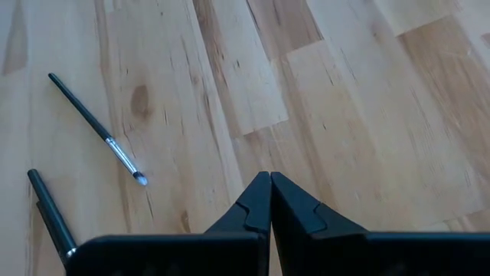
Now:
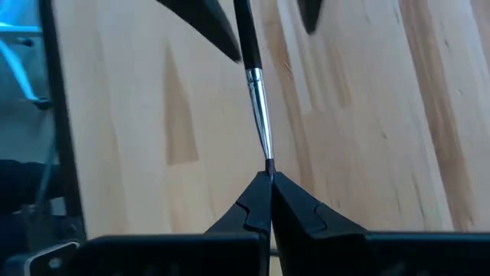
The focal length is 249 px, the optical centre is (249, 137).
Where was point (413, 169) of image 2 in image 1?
[177, 34]
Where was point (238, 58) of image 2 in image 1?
moved
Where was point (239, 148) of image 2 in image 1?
[57, 52]
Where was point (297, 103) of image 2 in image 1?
[101, 10]
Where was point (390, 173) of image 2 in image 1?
[162, 41]
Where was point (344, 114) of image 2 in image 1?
[132, 10]
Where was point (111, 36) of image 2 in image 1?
out of view
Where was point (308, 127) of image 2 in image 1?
[108, 25]
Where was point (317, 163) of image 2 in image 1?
[111, 48]
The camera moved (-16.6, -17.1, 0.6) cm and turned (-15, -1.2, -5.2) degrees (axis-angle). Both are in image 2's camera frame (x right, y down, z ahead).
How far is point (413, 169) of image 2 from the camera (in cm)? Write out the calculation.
Same point in image 1: (177, 34)
Lens distortion: small
Without the rotation = (177, 34) rotated by (15, 1.2, 5.2) degrees = (186, -60)
Shift in y = -60 - 169 = -229 px
Pixels from centre = -60 - 137 = -197 px
Depth = (focal length · move down - pixels from centre · move ahead) / shift = (249 · (-17.1) - (-197) · 0.6) / (-229) = (-4257.9 - (-118.2)) / (-229) = -4139.7 / (-229) = 18.1 cm
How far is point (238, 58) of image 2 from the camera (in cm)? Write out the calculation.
Same point in image 1: it moved, so can't triangulate
Estimated depth ≈ 12.4 cm
